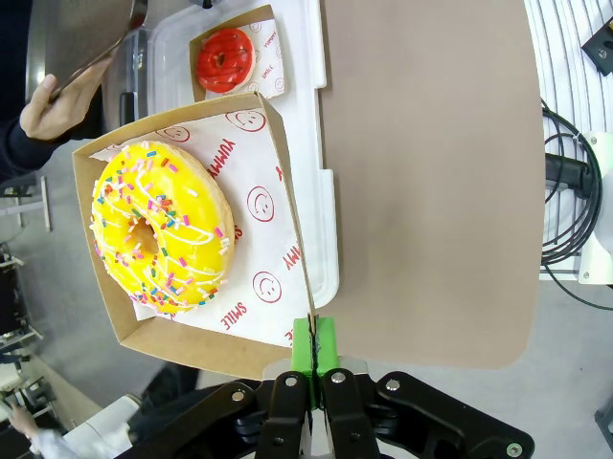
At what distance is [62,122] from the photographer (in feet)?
0.99

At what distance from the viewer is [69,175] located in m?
2.22

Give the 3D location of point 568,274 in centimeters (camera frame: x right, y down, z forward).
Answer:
(41.8, 6.4, 43.9)

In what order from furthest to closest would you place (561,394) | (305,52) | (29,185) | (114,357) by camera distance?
1. (29,185)
2. (114,357)
3. (561,394)
4. (305,52)

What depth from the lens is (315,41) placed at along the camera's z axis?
1.215 feet

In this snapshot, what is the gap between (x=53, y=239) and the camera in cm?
254.6

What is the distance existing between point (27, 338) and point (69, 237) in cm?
294.4

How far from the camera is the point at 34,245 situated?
2.82 metres

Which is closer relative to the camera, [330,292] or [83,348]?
[330,292]

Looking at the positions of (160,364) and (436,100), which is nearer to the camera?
(436,100)

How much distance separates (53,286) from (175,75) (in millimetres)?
3317

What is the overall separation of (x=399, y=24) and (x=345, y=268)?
316mm

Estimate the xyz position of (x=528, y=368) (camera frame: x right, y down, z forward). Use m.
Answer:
(0.870, 0.526, 1.092)

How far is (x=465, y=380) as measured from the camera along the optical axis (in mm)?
1214

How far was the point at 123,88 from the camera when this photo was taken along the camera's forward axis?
29.9cm

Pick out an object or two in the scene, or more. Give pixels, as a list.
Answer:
- shallow cardboard tray (192, 346)
- printed paper liner (251, 206)
- yellow donut (163, 225)

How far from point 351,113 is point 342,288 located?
0.737 feet

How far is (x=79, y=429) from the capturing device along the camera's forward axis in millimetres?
2003
